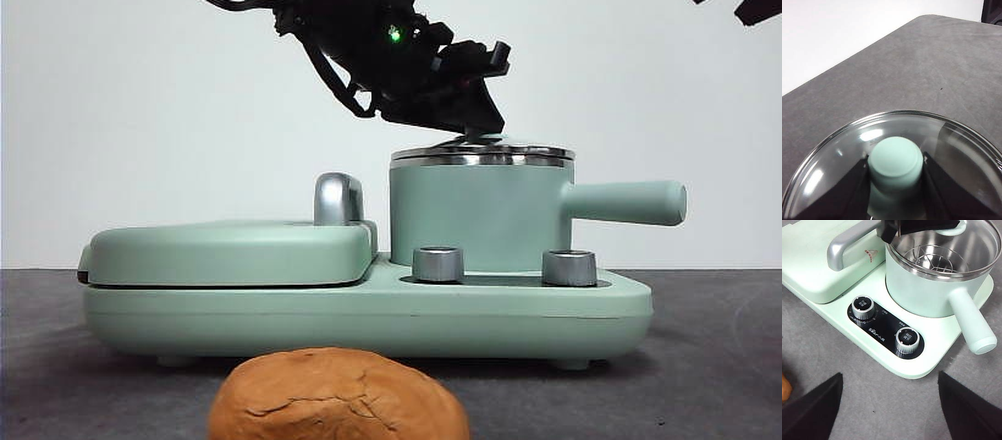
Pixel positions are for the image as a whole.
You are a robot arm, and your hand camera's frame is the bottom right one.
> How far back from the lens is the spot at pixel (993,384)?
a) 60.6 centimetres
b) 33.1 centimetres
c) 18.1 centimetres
b)
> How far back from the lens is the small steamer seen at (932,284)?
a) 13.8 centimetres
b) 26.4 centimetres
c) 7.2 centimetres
b)
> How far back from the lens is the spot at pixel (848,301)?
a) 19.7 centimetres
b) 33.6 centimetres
b)
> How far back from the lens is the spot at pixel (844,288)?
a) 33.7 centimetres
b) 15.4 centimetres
a)
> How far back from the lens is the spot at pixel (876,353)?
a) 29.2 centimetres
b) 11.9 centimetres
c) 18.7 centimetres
a)
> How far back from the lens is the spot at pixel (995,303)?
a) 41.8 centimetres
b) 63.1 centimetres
a)
